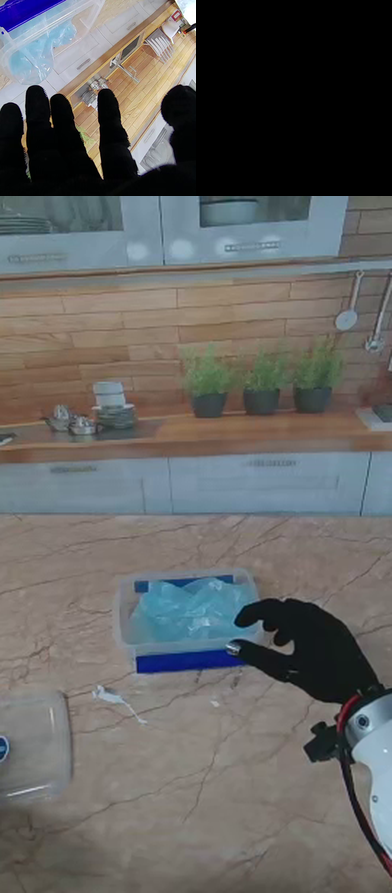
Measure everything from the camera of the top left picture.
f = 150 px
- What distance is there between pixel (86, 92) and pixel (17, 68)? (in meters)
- 0.415 m
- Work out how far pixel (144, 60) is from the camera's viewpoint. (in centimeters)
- 78.9 cm
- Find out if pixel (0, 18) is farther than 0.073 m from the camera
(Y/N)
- Y
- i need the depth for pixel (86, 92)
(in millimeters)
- 621 mm
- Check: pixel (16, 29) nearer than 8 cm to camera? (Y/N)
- N
